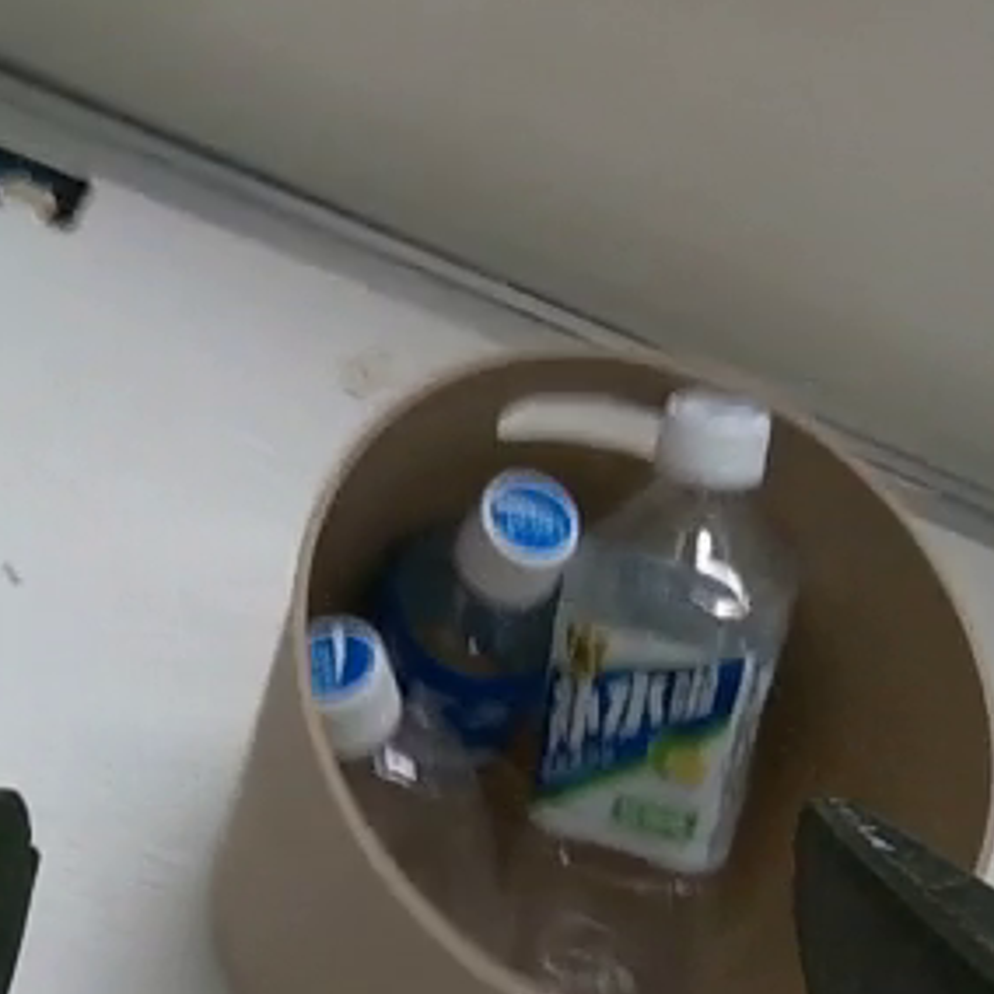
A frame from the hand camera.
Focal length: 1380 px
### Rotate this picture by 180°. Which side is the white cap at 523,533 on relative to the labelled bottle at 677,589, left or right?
right

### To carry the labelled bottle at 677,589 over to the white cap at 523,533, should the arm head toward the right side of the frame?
no

